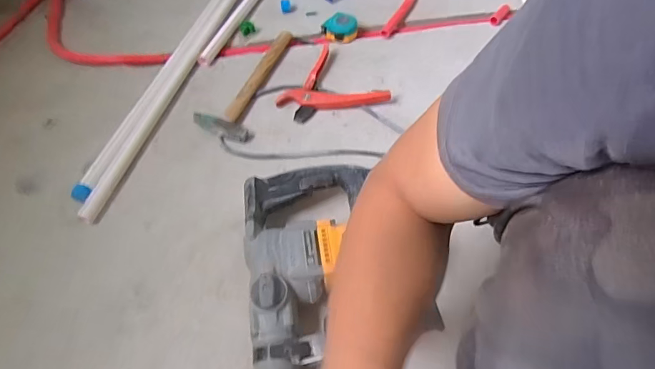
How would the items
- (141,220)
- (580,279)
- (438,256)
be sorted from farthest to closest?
(141,220) → (438,256) → (580,279)

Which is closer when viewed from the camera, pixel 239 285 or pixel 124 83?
pixel 239 285

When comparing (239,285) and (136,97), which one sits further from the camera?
(136,97)

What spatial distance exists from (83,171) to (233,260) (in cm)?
35.0

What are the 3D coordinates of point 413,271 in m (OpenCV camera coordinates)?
(0.065, 0.065, 0.322)

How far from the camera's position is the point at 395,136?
771 millimetres

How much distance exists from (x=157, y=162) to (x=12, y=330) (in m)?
0.324

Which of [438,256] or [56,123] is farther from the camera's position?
[56,123]

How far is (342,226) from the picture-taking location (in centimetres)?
58.0

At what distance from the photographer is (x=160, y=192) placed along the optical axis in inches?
28.72

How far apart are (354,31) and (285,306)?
26.10 inches

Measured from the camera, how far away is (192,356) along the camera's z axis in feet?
1.838

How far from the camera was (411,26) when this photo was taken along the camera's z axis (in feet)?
3.243

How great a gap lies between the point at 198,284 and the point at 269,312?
15.4 centimetres

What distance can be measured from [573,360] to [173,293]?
582mm

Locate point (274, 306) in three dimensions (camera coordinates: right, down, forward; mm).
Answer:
(-63, 146, 513)

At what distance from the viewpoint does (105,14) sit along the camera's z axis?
1.036m

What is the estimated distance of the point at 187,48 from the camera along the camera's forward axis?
936 mm

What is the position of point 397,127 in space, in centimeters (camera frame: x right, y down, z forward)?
(12.7, -10.4, 78.2)

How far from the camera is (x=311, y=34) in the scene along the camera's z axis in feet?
3.285

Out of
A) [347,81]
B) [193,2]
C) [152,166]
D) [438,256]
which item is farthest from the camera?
[193,2]

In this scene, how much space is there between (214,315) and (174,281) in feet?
0.273

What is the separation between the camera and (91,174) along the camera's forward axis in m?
0.718
